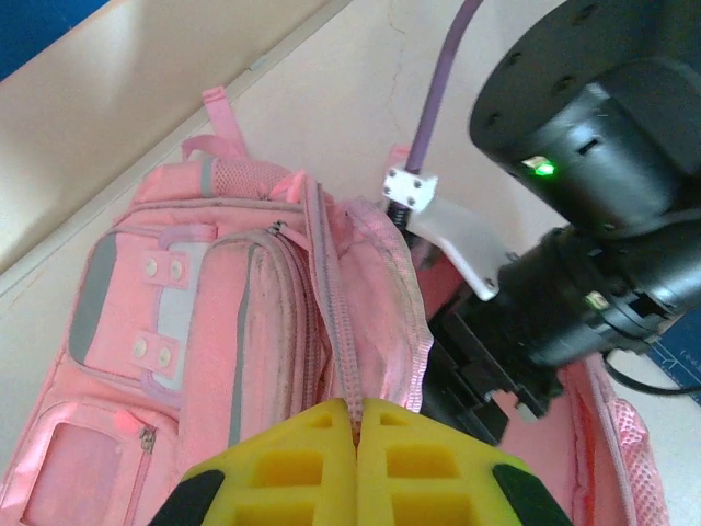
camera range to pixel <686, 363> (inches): 13
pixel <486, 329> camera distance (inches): 8
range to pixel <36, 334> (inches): 17
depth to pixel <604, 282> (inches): 7
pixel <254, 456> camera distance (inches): 3
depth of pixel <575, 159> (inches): 5
